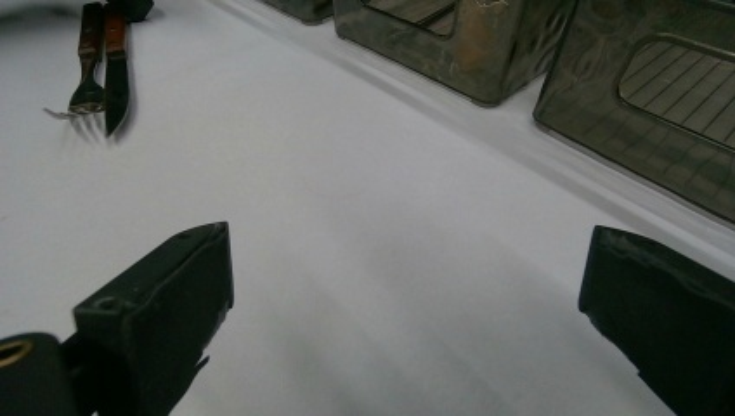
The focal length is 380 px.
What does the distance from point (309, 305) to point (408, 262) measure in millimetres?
44

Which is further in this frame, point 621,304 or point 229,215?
point 229,215

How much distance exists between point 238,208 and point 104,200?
0.230 feet

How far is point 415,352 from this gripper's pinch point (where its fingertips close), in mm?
49

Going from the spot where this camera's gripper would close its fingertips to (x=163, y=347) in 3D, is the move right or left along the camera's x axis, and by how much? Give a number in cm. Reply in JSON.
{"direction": "left", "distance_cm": 4.4}

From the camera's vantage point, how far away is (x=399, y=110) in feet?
0.74

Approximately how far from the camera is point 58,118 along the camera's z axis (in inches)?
9.30

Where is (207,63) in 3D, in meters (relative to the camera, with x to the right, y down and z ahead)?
(-0.118, -0.107, 0.277)

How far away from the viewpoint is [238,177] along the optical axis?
0.19m

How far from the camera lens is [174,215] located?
17.8 centimetres

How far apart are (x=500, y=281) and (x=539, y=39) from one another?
150 millimetres

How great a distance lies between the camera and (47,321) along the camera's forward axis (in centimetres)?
14.5

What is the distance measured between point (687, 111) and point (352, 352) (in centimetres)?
23.2

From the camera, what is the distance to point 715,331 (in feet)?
0.20

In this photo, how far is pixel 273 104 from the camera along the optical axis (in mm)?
237

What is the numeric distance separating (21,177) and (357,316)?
20.0cm

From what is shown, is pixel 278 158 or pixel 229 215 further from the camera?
pixel 278 158

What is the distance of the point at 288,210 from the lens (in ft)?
0.58

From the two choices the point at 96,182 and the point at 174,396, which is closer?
the point at 174,396

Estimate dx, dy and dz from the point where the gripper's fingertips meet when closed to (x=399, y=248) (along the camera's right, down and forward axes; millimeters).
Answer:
(5, 11, 49)

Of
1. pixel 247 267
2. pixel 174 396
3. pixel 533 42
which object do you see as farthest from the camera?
pixel 533 42

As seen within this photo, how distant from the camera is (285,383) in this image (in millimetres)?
127

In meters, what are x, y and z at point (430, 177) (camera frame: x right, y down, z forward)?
(0.032, -0.015, 0.188)

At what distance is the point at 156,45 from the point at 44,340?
1.012 ft

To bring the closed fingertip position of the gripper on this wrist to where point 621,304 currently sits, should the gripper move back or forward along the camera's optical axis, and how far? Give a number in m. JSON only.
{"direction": "back", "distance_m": 0.041}

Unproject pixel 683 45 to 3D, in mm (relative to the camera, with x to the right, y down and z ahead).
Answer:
(121, -62, 143)

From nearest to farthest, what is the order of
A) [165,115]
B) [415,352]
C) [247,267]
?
1. [415,352]
2. [247,267]
3. [165,115]
